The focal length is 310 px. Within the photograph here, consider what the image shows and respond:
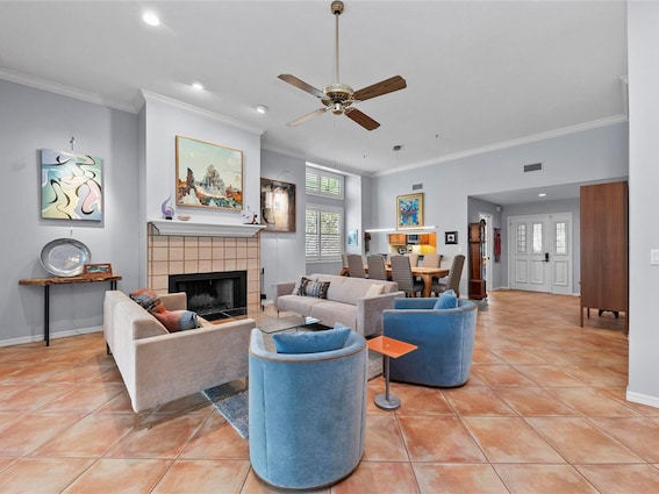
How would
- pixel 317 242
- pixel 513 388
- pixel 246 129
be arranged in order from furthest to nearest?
pixel 317 242, pixel 246 129, pixel 513 388

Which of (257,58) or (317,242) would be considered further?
(317,242)

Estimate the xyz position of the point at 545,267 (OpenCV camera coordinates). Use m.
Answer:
(5.57, 0.54, 7.96)

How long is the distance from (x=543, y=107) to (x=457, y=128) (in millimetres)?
1290

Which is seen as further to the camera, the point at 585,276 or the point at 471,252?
the point at 471,252

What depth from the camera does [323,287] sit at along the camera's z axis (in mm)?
4619

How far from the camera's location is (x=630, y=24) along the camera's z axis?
7.92 feet

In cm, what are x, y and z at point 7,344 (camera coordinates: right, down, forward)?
(-387, 117, 382)

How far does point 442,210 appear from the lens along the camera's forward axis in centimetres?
745

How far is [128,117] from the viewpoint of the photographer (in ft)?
15.4

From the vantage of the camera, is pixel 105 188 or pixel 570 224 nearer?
pixel 105 188

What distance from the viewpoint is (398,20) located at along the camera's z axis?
2896 mm

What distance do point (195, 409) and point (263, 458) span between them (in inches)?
40.6

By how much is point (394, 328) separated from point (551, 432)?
124cm

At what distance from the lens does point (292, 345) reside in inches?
63.4

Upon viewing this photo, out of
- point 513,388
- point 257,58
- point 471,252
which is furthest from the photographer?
point 471,252

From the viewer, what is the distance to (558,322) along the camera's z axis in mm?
4802

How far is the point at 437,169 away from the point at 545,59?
4044 millimetres

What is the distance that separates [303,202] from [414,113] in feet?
10.2

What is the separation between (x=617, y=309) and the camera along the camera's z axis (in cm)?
421

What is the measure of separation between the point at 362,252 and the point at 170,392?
22.8 feet

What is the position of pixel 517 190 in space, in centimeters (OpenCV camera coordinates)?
(385, -116, 632)

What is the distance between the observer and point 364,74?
12.5ft
